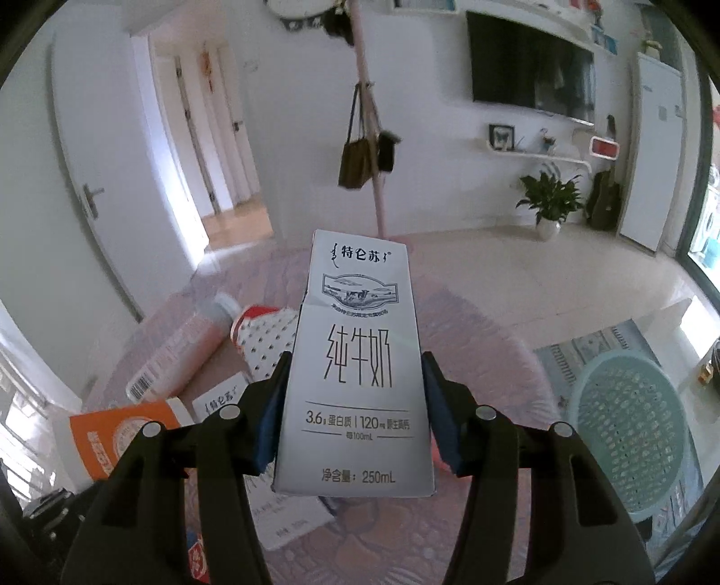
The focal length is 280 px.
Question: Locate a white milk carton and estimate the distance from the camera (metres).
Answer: [355, 359], 0.11 m

